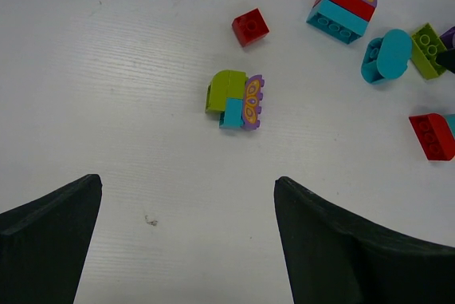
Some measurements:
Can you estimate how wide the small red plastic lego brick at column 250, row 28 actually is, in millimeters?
approx. 36 millimeters
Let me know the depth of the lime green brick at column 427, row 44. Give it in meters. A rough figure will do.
approx. 0.38 meters
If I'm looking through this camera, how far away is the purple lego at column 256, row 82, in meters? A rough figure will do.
approx. 0.35 meters
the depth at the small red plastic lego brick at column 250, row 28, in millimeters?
approx. 364 millimeters
